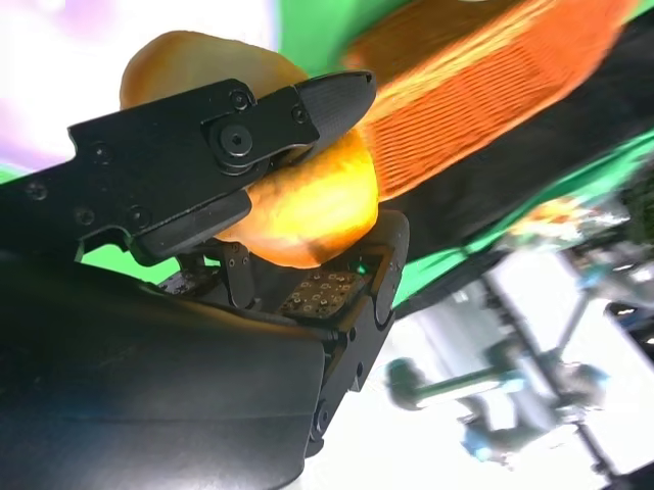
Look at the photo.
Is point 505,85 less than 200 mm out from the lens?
no

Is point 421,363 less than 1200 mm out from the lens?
no

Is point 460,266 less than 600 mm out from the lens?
no

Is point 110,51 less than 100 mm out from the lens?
no

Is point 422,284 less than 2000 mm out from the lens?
yes

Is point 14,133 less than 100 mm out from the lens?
no

